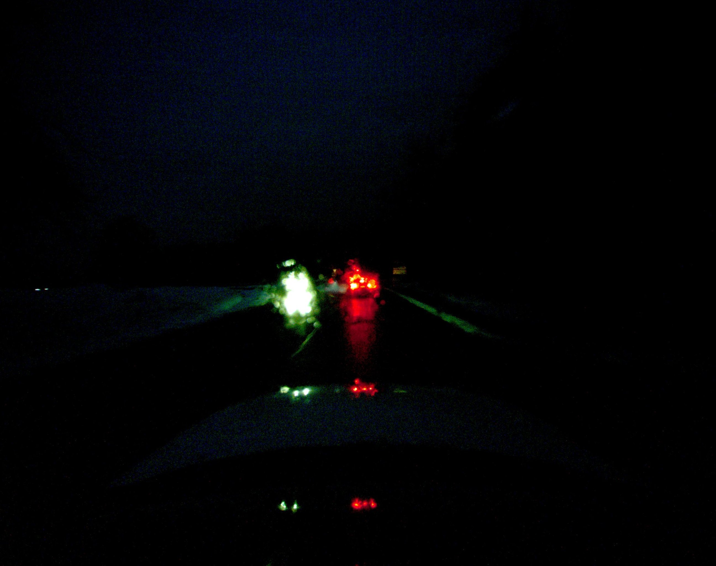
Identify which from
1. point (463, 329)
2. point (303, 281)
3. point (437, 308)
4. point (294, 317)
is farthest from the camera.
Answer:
point (303, 281)

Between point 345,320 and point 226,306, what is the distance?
41.4 ft

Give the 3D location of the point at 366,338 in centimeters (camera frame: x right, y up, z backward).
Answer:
(9, -146, -697)

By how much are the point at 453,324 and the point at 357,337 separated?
361cm

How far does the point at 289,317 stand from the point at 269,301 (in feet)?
35.7

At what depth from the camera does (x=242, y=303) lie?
64.9 ft

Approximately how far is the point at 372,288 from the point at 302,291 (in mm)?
15475

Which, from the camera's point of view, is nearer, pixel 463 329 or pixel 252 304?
pixel 463 329

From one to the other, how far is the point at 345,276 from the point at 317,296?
3877 millimetres

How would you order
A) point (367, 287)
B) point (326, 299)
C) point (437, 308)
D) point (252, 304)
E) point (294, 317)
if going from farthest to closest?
point (326, 299)
point (367, 287)
point (252, 304)
point (437, 308)
point (294, 317)

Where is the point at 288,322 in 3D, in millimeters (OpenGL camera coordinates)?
(-2727, -1501, -9795)

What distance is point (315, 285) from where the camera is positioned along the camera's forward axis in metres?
30.6

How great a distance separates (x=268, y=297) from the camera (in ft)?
77.0

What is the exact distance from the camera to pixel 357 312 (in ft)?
40.8

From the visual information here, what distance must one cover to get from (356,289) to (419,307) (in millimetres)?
10324

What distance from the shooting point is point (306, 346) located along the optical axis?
6606 millimetres

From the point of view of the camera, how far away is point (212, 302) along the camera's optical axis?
702 inches

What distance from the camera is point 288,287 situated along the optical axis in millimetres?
35841

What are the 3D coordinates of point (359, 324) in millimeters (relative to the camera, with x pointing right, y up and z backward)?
(-110, -1436, -8968)

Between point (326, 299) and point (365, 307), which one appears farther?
point (326, 299)

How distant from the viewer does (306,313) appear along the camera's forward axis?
12.6 m

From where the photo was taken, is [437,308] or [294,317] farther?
[437,308]

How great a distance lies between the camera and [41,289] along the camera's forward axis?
183 ft
